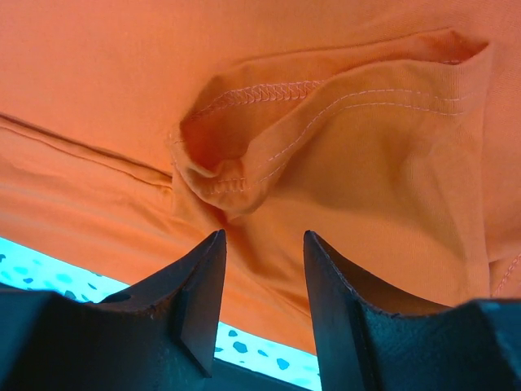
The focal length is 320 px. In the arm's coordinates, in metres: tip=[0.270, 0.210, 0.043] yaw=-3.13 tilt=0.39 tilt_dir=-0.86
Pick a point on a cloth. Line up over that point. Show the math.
Cloth: pixel (164, 124)
Where the gripper would land: (279, 202)
Error right in the picture: about -0.064 m
Error up in the picture: about 0.039 m
Picture right, in the arm's axes = (cos(yaw), sin(yaw)) = (cos(-3.13), sin(-3.13)) = (-1.000, -0.012)
Picture up, in the arm's axes = (-sin(yaw), cos(yaw)) = (0.012, -1.000)
Move = error right * picture right + error up * picture up = -0.064 * (-1.000, -0.012) + 0.039 * (0.012, -1.000) = (0.064, -0.038) m
Target = tip + move = (0.270, 0.210) + (0.064, -0.038) = (0.334, 0.172) m
Length of the move = sqrt(0.064^2 + (-0.038)^2) = 0.074 m
Lined up before the move (within 0.02 m)? 0.074 >= 0.02, so no
